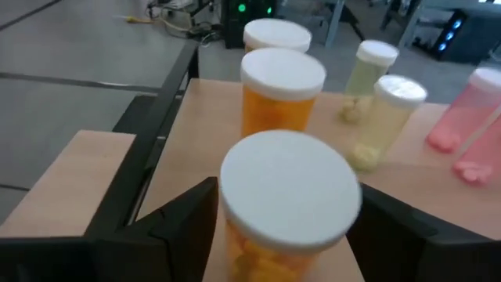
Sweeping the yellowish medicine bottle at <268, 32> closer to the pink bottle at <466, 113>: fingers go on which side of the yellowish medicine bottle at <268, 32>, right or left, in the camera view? left
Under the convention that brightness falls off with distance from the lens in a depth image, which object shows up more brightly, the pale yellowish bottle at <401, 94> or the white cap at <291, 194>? the white cap
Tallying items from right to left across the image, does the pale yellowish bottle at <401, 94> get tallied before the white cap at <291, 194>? yes
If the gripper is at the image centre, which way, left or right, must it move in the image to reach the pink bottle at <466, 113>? right
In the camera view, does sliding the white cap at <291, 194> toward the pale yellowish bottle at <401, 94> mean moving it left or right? right
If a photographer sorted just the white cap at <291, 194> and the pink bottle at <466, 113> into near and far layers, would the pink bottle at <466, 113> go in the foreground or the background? the background
